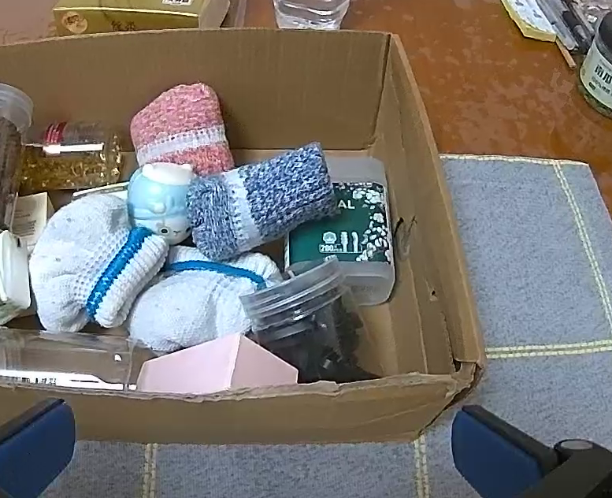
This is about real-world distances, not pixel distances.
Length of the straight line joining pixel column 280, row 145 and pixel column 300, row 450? approximately 21.4 cm
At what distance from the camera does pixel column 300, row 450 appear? approximately 30.5 cm
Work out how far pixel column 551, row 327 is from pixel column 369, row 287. approximately 13.0 cm
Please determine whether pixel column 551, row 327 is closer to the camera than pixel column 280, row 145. yes
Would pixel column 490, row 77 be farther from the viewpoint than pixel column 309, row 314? yes
